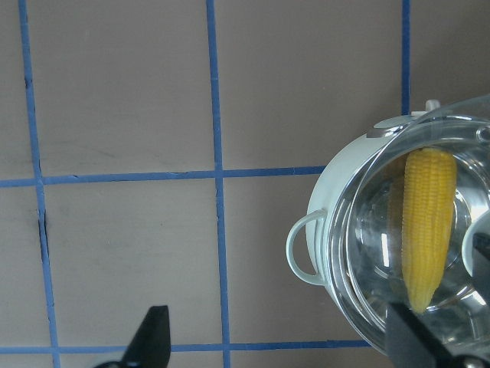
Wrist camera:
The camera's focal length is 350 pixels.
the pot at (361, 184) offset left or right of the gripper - right by 0.094m
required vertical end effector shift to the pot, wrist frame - up by 0.040m
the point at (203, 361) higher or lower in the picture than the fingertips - lower
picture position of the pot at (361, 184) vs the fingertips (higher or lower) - higher
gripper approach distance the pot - 0.173m
